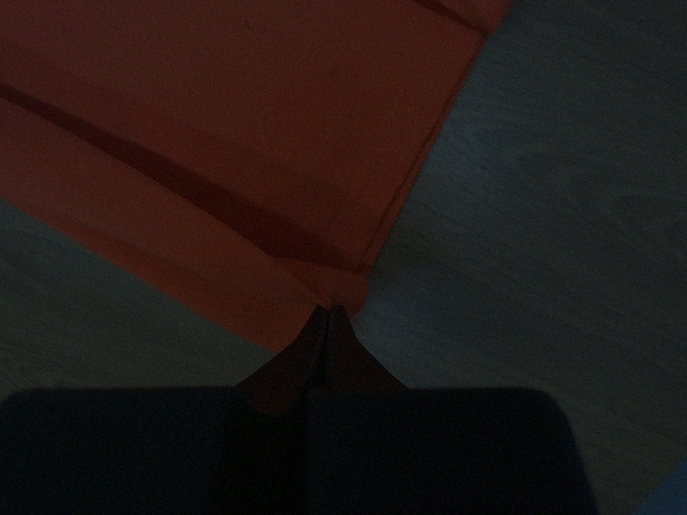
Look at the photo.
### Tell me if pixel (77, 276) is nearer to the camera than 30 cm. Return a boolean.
True

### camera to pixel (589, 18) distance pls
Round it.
About 17 cm

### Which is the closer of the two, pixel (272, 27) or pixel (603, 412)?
Pixel (272, 27)

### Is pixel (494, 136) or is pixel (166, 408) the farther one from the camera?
Pixel (494, 136)

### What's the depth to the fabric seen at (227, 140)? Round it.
About 19 cm

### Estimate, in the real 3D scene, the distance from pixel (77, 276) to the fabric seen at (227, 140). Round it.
About 11 cm

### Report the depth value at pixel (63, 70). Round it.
About 19 cm

